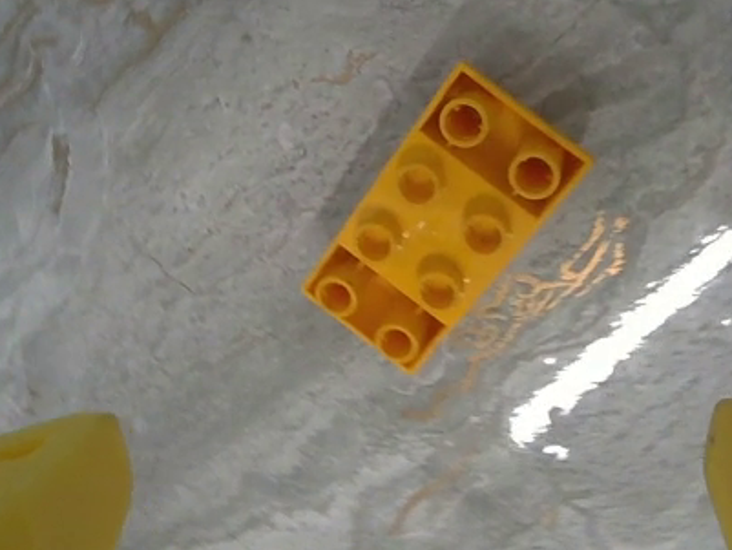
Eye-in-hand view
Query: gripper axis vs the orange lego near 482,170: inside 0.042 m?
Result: Yes.
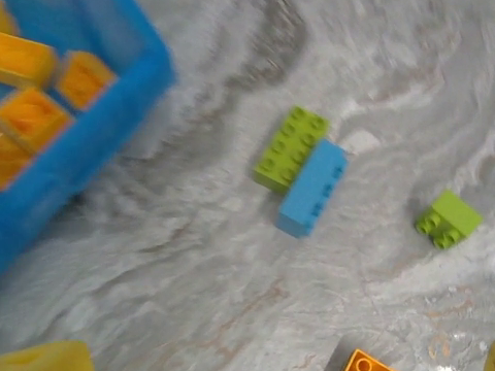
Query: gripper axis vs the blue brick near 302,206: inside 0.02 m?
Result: No.
